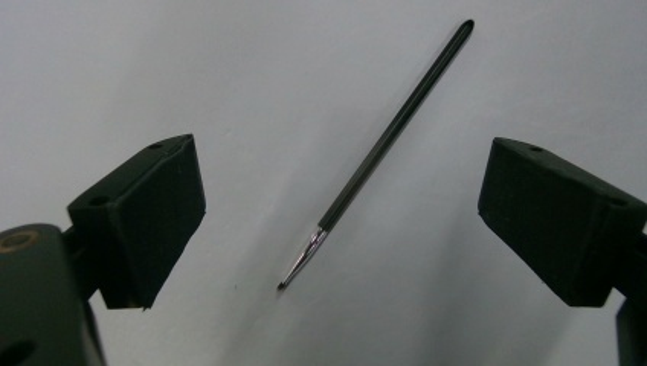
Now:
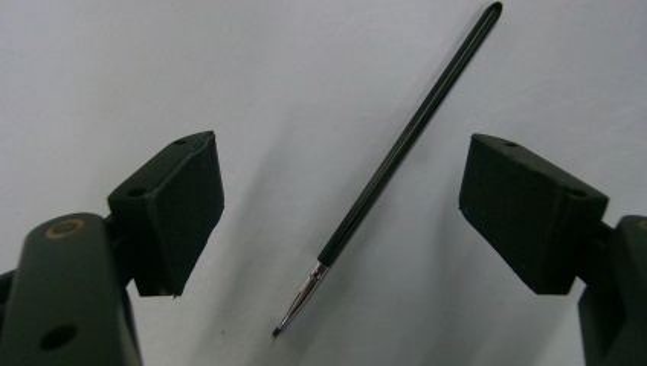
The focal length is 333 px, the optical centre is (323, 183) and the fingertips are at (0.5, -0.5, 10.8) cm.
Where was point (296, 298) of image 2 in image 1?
[298, 258]
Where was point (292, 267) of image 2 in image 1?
[295, 232]
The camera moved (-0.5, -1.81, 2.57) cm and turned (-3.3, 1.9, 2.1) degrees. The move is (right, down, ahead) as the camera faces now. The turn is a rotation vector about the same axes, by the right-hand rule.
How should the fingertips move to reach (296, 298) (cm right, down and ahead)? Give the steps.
Match in image 1: (298, 258)
Lens distortion: small
With the camera's turn undone = (298, 258) rotated by (3.3, -1.9, -2.1) degrees = (290, 239)
Disparity in y = 239 − 298 = -59 px
Pixels from centre = 239 − 183 = 56 px
Depth = (focal length × move down − pixels from centre × move ahead) ÷ disparity = (333 × (-1.81) − 56 × 2.57) ÷ (-59) = (-602.73 − 143.92) ÷ (-59) = -746.65 ÷ (-59) = 12.7 cm
Right of the camera = (x − centre x) × depth ÷ focal length = (296 − 323) × 12.7 ÷ 333 = -1.0 cm
Down from the camera = (y − centre y) × depth ÷ focal length = (298 − 183) × 12.7 ÷ 333 = 4.4 cm
Offset = (right, down, depth) − fingertips = (-1.0, 4.4, 12.7) − (0.5, -0.5, 10.8) = (-1.5, 4.9, 1.9) cm
Would the fingertips close on that exact spot? no
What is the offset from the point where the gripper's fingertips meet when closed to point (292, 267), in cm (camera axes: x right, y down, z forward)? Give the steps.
Match in image 1: (295, 232)
Lens distortion: small
With the camera's turn undone = (295, 232) rotated by (3.3, -1.9, -2.1) degrees = (286, 214)
Disparity in y = 214 − 267 = -53 px
Pixels from centre = 214 − 183 = 31 px
Depth = (focal length × move down − pixels from centre × move ahead) ÷ disparity = (333 × (-1.81) − 31 × 2.57) ÷ (-53) = (-602.73 − 79.67) ÷ (-53) = -682.4 ÷ (-53) = 12.9 cm
Right of the camera = (x − centre x) × depth ÷ focal length = (292 − 323) × 12.9 ÷ 333 = -1.2 cm
Down from the camera = (y − centre y) × depth ÷ focal length = (267 − 183) × 12.9 ÷ 333 = 3.3 cm
Offset = (right, down, depth) − fingertips = (-1.2, 3.3, 12.9) − (0.5, -0.5, 10.8) = (-1.7, 3.8, 2.1) cm
Would the fingertips close on that exact spot? no
